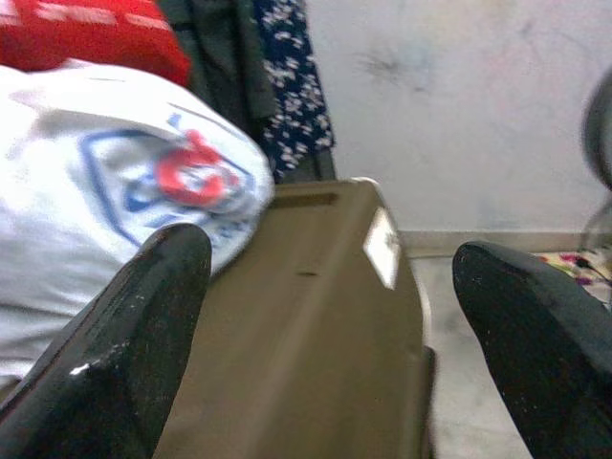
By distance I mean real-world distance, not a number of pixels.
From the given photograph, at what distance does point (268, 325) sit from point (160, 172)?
0.155 m

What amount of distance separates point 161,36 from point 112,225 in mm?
245

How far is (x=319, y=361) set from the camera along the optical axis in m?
0.281

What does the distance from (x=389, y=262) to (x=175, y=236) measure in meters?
0.396

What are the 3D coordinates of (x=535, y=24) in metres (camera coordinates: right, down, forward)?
(0.660, -0.600, 1.114)

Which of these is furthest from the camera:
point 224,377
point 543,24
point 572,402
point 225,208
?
point 543,24

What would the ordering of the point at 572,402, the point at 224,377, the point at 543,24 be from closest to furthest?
1. the point at 572,402
2. the point at 224,377
3. the point at 543,24

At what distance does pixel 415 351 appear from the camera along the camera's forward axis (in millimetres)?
451

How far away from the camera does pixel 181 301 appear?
0.080m

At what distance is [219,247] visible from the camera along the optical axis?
1.211 ft

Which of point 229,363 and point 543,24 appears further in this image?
point 543,24

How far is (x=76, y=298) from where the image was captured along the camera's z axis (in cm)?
27.3

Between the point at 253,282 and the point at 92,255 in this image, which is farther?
the point at 253,282

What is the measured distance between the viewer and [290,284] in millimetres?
330

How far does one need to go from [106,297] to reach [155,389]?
0.76 inches

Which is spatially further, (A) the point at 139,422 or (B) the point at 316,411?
(B) the point at 316,411

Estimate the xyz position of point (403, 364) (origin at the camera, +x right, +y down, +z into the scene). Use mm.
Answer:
(102, 143, 415)

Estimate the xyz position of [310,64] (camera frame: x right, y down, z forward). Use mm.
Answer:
(8, -506, 1172)

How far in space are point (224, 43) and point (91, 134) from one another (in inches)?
26.60

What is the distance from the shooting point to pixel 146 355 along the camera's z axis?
0.065 meters

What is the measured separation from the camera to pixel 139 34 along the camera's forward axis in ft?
1.296

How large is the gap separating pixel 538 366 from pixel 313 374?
21.8cm

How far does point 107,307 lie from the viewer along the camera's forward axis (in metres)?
0.062
